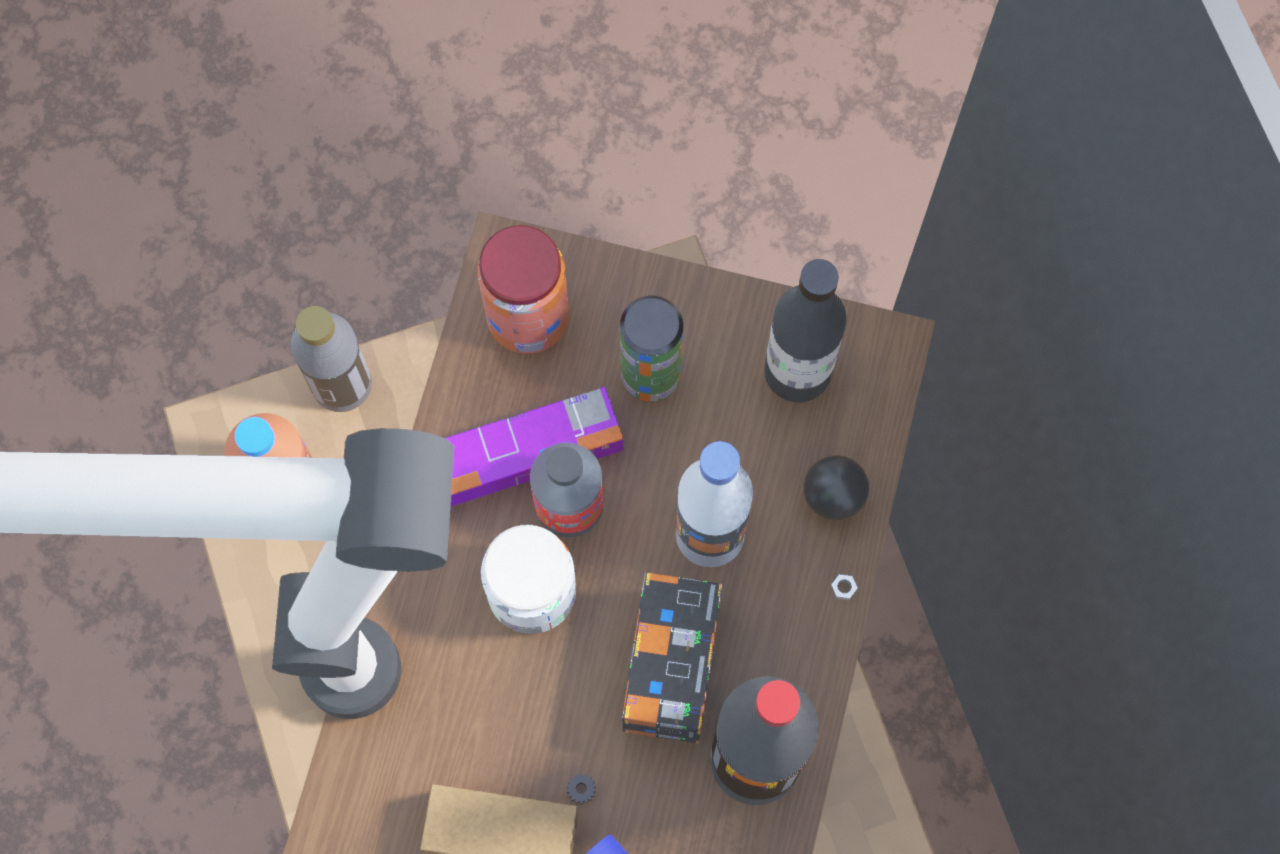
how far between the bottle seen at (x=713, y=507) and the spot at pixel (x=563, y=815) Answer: 0.28 m
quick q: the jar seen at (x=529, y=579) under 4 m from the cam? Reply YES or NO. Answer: YES
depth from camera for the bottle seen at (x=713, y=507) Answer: 1.60 m
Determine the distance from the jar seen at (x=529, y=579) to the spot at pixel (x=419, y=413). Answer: 0.22 m
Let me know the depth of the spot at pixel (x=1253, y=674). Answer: 1.56 m
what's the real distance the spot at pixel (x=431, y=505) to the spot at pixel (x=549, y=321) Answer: 0.61 m
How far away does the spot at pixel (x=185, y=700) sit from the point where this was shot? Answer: 2.64 m
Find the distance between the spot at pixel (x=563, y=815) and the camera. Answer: 1.65 m
